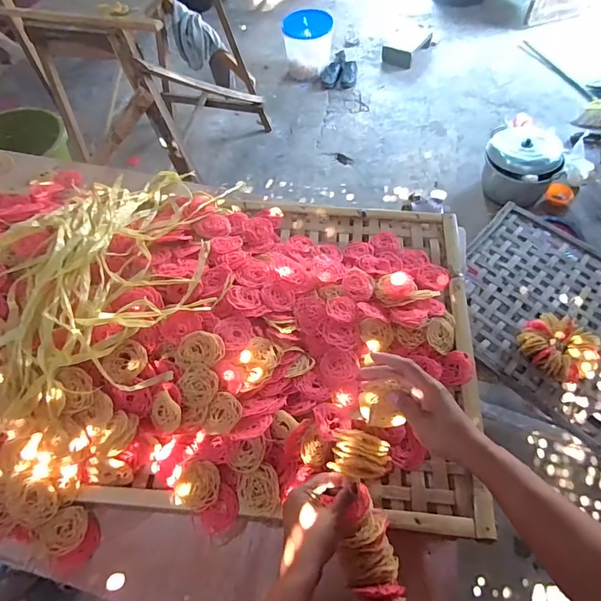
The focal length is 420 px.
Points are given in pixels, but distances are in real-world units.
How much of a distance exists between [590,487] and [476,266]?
0.76m

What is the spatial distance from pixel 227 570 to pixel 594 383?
3.462 ft

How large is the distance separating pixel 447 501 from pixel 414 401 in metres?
0.23

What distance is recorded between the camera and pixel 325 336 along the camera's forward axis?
2.338 ft

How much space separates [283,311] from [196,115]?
6.442 feet

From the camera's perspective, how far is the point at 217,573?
0.59 meters

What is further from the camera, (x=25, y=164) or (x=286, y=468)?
(x=25, y=164)

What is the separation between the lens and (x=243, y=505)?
61.3 centimetres

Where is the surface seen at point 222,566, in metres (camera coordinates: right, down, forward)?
(-0.108, 0.370, 0.597)

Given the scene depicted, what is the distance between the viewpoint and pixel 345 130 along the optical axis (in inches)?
93.61

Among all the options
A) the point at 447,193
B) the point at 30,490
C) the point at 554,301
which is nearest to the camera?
the point at 30,490

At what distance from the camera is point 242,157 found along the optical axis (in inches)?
89.99

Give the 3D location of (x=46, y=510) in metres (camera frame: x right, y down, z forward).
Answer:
(-0.369, 0.303, 0.621)

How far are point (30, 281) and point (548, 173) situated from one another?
1.92 m

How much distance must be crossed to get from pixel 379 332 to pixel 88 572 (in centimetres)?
55.7

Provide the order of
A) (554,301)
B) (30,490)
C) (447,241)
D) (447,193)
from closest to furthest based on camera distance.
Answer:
(30,490)
(447,241)
(554,301)
(447,193)

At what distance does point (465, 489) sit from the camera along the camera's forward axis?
0.62 meters

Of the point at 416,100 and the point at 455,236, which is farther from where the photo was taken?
the point at 416,100

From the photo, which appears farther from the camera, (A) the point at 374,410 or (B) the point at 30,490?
(B) the point at 30,490

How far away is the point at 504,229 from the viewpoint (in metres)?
1.46

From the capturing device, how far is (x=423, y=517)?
0.60 m

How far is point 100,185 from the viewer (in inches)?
39.01

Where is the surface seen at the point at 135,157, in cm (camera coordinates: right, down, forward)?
(-91.8, -80.0, 235.6)
